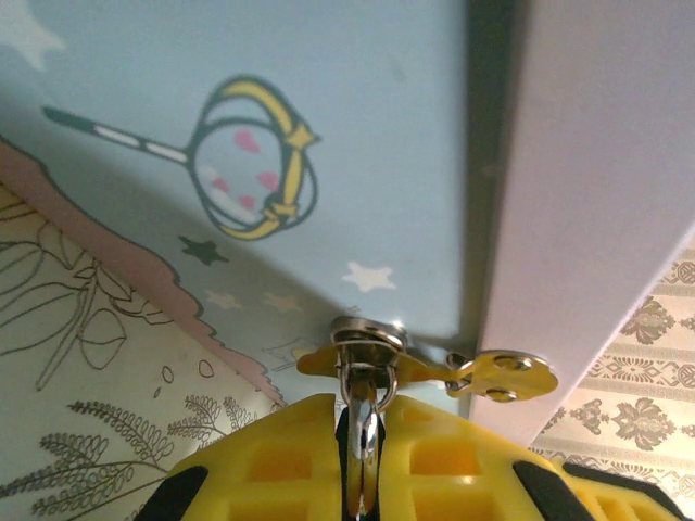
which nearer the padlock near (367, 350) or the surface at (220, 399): The padlock near (367, 350)
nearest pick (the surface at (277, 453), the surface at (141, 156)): The surface at (141, 156)
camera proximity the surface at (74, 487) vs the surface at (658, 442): The surface at (74, 487)
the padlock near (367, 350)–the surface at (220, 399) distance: 5.4 centimetres
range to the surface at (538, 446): 59.7 centimetres
